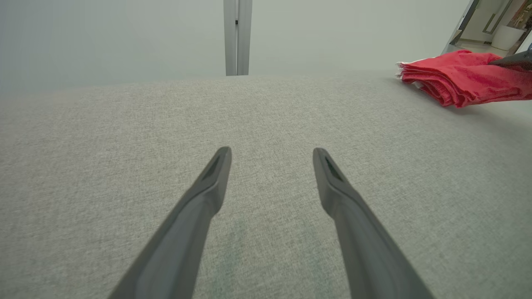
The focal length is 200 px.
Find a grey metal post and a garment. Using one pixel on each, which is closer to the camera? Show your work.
Grey metal post: pixel (237, 37), depth ~ 59.5 cm
Garment: pixel (461, 77), depth ~ 30.6 cm
Compare the depths: 30.6 < 59.5
Closer: garment
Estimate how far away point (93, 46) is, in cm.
48.1
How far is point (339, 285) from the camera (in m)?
0.119
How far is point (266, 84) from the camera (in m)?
0.326
